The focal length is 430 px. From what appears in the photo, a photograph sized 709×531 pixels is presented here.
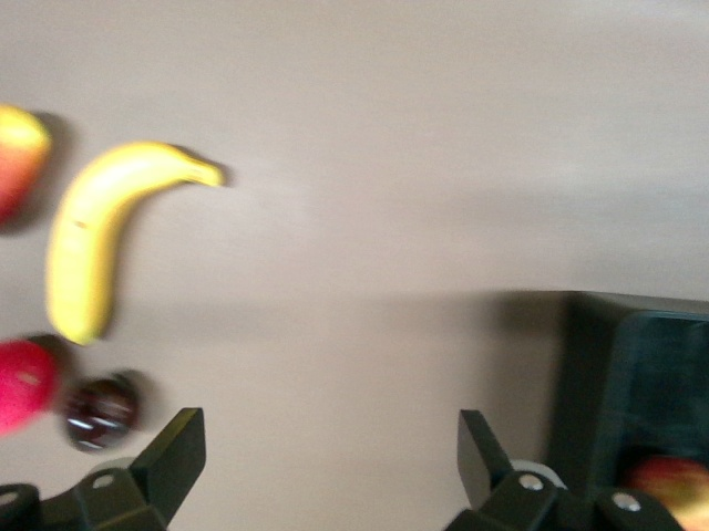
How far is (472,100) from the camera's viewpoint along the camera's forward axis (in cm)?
33.0

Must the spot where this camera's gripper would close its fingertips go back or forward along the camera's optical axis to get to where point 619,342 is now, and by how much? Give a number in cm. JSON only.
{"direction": "forward", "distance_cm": 9.5}

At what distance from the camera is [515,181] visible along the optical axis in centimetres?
33.7

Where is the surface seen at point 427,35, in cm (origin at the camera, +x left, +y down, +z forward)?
(-5.3, -17.9, 32.5)

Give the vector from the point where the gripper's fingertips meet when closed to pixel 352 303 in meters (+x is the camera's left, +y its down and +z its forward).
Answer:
(-0.006, -0.034, 0.196)

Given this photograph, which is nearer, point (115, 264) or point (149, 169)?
point (149, 169)

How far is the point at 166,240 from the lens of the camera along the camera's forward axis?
0.362 metres

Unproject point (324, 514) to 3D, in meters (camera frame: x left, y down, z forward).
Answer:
(0.031, 0.225, 0.392)

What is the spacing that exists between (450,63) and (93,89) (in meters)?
0.286

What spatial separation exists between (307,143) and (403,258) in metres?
0.121

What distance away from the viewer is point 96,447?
0.342 m

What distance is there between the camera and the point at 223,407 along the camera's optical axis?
1.253 ft

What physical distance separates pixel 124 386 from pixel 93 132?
0.699 ft

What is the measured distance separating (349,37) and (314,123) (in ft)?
0.230

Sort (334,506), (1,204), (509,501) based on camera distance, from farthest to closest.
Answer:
(334,506) > (1,204) > (509,501)

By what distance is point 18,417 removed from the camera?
13.24 inches

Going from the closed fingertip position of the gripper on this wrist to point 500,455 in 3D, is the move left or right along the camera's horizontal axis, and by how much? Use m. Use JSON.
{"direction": "right", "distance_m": 0.050}

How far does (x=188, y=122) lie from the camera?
1.133 ft

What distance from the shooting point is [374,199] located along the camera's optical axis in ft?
1.134

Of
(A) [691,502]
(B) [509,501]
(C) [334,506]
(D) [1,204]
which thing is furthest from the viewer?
(C) [334,506]

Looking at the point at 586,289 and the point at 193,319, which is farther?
the point at 193,319

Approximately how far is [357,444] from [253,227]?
0.210m

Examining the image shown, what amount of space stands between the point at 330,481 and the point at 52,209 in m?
0.340

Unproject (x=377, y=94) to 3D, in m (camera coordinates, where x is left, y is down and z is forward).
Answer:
(-0.015, -0.137, 0.333)

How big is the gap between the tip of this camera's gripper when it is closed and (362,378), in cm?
20.8

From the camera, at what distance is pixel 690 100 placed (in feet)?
1.051
